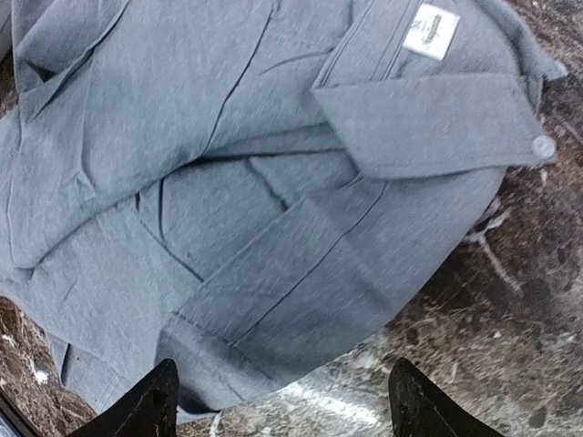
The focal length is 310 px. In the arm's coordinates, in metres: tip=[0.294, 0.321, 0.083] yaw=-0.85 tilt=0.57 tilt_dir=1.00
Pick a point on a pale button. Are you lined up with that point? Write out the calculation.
Pale button: at (543, 146)
Spot straight below the gripper: (292, 359)
Gap right in the image: about 0.117 m
Gap up in the image: about 0.086 m
Image right, in the arm's axes = (cos(yaw), sin(yaw)) = (cos(-0.85), sin(-0.85)) = (0.660, -0.751)
Image up, in the arm's axes = (-sin(yaw), cos(yaw)) = (0.751, 0.660)
Move = gap right * image right + gap up * image up = 0.117 * (0.660, -0.751) + 0.086 * (0.751, 0.660) = (0.142, -0.031) m
New position = tip + move = (0.294, 0.321) + (0.142, -0.031) = (0.436, 0.290) m
Length of the move = sqrt(0.142^2 + (-0.031)^2) = 0.145 m
Lined up (within 0.02 m)? 0.145 >= 0.02, so no
